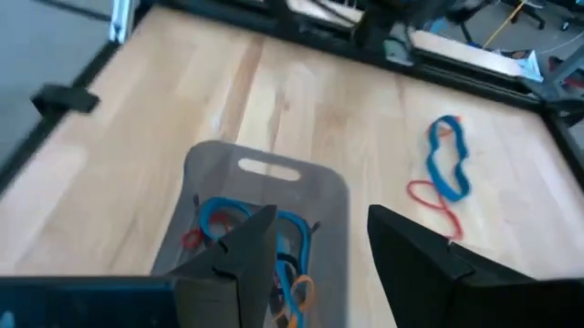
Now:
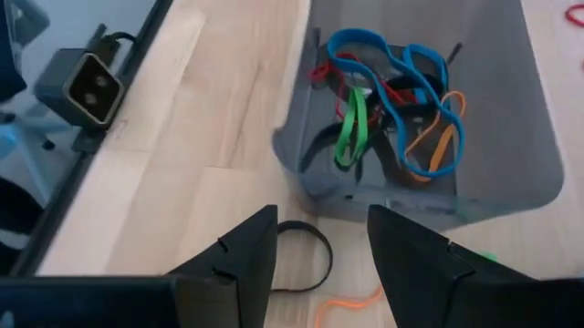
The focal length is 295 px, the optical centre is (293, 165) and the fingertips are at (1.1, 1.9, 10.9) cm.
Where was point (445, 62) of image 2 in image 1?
[309, 231]
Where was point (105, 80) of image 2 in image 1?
out of view
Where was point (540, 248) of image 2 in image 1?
out of view
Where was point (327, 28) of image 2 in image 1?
[206, 192]
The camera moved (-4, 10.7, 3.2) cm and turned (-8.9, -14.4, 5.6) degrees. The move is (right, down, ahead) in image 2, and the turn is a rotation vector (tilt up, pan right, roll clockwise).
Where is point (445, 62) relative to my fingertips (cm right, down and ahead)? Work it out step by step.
In image 1: (309, 231)
Lens distortion: small
Without the rotation = (309, 231) rotated by (8.9, 14.4, -5.6) degrees = (389, 180)
Disparity in y = 180 − 62 = 118 px
Pixels from centre = 180 − 165 = 15 px
Depth = (focal length × move down − pixels from centre × move ahead) ÷ disparity = (295 × 10.7 − 15 × 3.2) ÷ 118 = (3156.5 − 48) ÷ 118 = 3108.5 ÷ 118 = 26.3 cm
Right of the camera ≈ 13.7 cm
Down from the camera ≈ -9.3 cm
Offset = (right, down, depth) − fingertips = (13.7, -9.3, 26.3) − (1.1, 1.9, 10.9) = (12.6, -11.2, 15.4) cm
Between the fingers? no
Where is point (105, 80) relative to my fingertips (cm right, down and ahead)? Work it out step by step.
In image 1: out of view, so can't triangulate
Estimated depth ≈ 23.4 cm
Right of the camera ≈ -15.1 cm
Down from the camera ≈ -6.8 cm
Offset = (right, down, depth) − fingertips = (-15.1, -6.8, 23.4) − (1.1, 1.9, 10.9) = (-16.2, -8.7, 12.5) cm
Between the fingers? no
